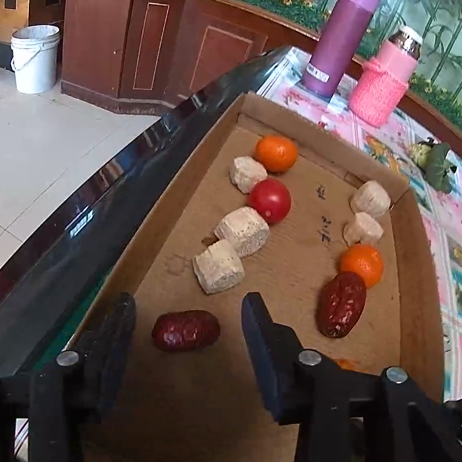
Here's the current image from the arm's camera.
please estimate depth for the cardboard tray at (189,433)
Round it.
0.12 meters.
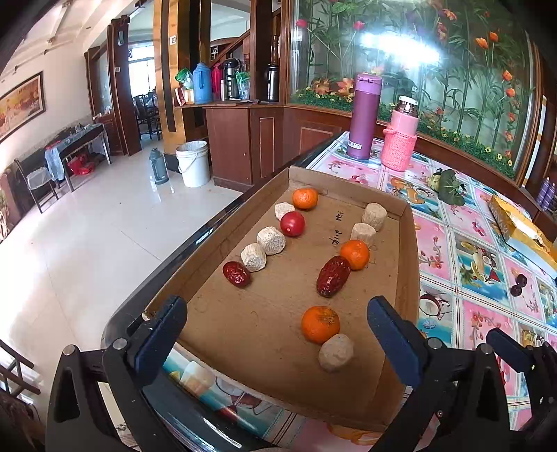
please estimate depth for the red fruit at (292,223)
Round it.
0.25 meters.
